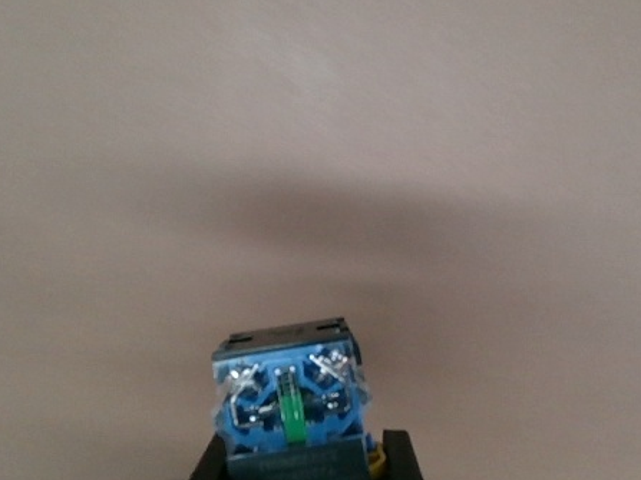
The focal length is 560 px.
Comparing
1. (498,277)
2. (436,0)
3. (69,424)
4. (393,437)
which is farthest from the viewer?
(69,424)

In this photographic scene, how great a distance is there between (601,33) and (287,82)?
16.6 cm

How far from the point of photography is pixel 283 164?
0.991 feet

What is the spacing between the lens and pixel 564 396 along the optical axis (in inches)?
12.57

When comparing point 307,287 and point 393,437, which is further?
point 307,287

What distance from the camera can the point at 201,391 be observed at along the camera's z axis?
1.075 ft

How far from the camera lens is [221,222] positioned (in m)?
0.31

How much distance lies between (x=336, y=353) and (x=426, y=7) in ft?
0.71

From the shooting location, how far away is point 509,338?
314 mm

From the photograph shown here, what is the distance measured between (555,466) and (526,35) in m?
0.25

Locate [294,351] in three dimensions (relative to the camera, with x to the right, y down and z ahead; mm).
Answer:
(-6, 27, 133)

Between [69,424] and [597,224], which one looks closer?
[597,224]

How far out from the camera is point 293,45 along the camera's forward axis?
0.29 meters

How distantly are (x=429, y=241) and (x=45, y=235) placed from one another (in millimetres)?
213

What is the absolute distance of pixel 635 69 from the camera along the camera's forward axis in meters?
0.28

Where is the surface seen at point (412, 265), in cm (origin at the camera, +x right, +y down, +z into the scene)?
(5.2, 1.5, 30.9)

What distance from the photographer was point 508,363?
317mm

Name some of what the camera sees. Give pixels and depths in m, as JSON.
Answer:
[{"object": "button", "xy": [288, 409], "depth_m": 0.131}]
